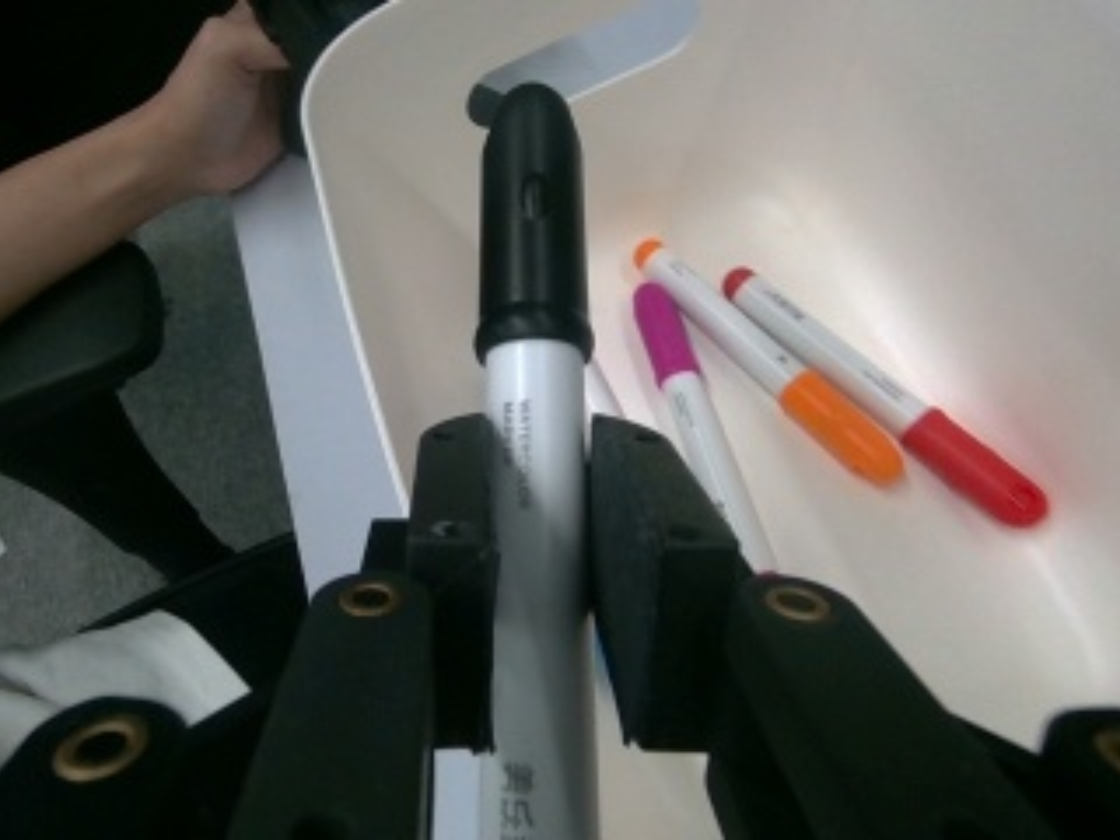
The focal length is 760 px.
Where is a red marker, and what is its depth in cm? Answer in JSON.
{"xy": [974, 470], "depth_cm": 24.8}
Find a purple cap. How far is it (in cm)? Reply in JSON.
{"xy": [659, 323], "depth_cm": 30.1}
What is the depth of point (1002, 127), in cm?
21.3
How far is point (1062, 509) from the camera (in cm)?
24.1
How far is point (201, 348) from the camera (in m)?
1.30
